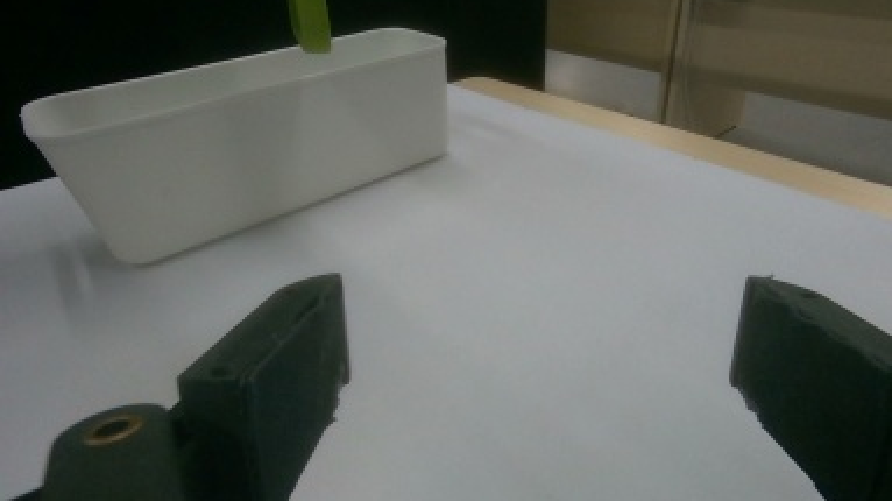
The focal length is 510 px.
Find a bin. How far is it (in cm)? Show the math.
Pixel: (245, 133)
Edge pixels: (66, 186), (447, 108)
Apparent span = √((447 − 66)² + (186 − 108)²) = 389 px
Physical span ≈ 26.2 cm
Distance = focal length × physical span ÷ apparent span = 510 × 26.2 ÷ 389 = 34.3 cm
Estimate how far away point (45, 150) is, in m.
0.28
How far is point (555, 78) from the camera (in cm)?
227.7
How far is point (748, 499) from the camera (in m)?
0.19
